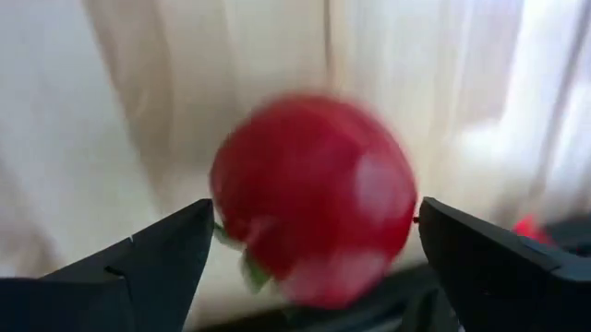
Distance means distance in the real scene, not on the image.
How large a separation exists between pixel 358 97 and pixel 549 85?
105 millimetres

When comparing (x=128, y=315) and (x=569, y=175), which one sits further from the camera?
(x=569, y=175)

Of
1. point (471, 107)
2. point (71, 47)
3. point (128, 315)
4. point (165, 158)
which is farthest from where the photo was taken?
point (471, 107)

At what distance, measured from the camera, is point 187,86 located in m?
0.112

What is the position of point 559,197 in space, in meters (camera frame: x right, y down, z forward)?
(0.166, 0.019, 0.187)

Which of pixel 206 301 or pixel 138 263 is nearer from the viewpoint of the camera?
pixel 138 263

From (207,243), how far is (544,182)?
0.642 ft

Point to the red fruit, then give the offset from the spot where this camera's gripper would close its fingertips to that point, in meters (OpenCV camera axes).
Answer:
(312, 199), offset (-0.006, -0.010, -0.028)

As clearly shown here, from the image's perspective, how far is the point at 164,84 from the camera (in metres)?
0.110

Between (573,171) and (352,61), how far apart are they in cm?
16.4

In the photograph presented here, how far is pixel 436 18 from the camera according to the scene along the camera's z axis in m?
0.123

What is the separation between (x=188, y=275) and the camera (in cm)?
8.6

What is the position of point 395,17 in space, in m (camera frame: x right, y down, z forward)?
(0.040, -0.059, 0.119)

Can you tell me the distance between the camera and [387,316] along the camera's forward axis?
0.161 meters

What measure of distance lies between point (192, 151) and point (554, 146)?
0.635 feet

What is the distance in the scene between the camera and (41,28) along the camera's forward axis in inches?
3.76

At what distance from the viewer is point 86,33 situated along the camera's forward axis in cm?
9.9

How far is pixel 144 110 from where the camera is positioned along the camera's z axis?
11.2cm
